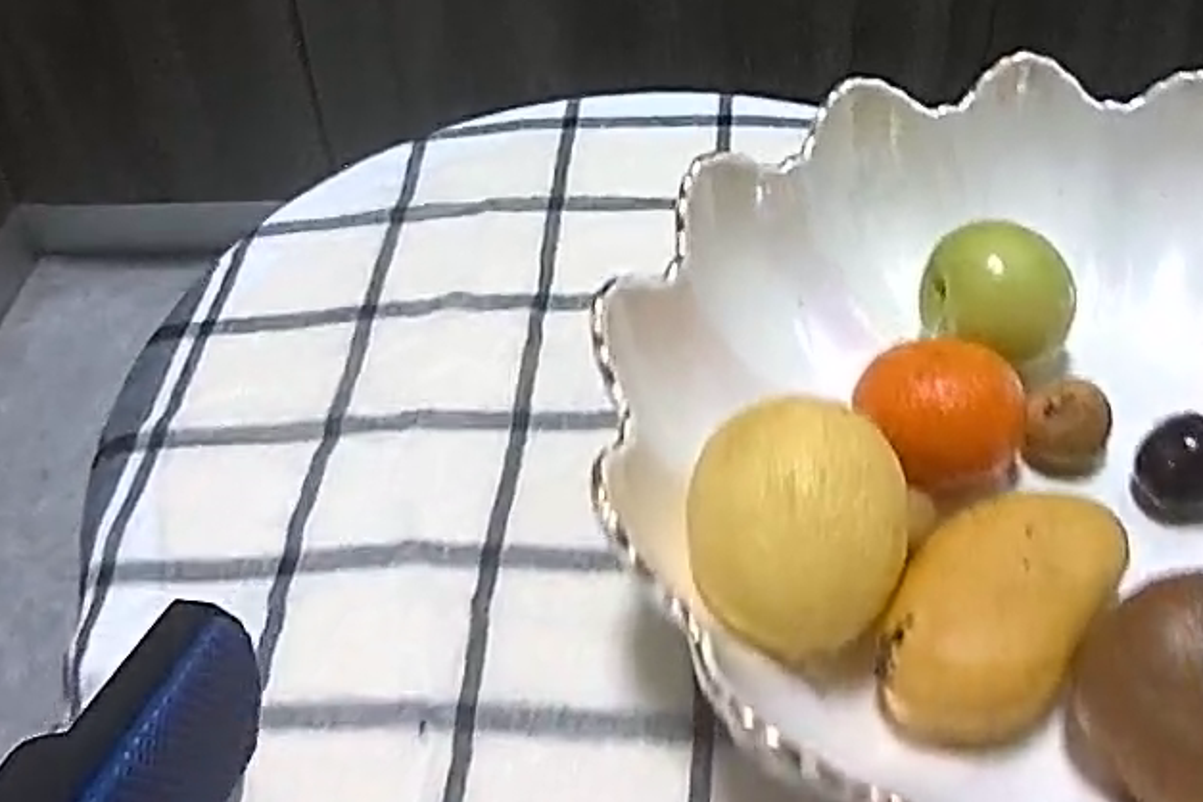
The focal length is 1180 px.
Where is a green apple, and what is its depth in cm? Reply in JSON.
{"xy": [994, 283], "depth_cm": 34.1}
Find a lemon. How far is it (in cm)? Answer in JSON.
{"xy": [791, 482], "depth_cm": 26.8}
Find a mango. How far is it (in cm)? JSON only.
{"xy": [1004, 586], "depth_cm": 26.8}
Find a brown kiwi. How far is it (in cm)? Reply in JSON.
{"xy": [1142, 726], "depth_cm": 23.8}
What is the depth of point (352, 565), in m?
0.322
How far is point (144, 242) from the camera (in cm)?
112.7
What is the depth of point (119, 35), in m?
0.960
